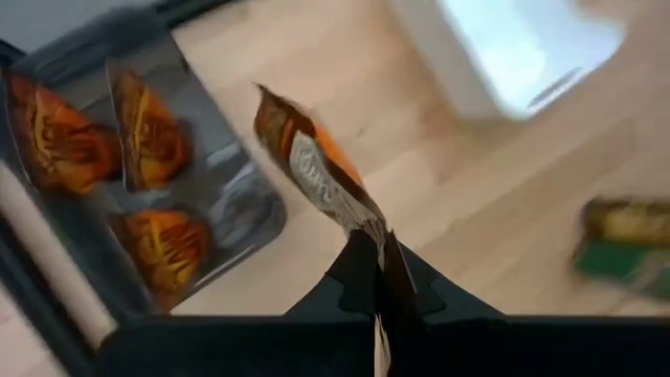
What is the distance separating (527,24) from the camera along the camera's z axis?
1.193ft

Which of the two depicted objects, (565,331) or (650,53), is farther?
(650,53)

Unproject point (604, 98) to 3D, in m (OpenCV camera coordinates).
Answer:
(0.314, -0.109, 0.395)

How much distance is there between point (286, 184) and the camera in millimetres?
333

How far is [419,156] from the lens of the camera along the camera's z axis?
0.356 metres

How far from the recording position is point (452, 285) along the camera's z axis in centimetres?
7.0

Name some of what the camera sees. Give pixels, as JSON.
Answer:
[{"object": "orange packet", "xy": [313, 172]}]

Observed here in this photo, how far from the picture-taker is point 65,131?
240 mm

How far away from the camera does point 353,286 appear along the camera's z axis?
0.226 feet

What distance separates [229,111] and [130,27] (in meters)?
0.102

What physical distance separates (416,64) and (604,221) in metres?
0.264

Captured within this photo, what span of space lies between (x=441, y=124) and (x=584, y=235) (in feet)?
0.720

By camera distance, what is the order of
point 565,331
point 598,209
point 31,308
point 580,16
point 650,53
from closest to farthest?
point 565,331 → point 31,308 → point 580,16 → point 598,209 → point 650,53

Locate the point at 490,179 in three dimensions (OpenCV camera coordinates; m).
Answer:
(0.168, -0.014, 0.371)

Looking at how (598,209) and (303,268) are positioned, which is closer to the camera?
(303,268)

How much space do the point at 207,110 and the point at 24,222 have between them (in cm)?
18.7

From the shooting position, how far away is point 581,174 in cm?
39.2

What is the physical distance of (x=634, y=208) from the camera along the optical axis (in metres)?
0.340
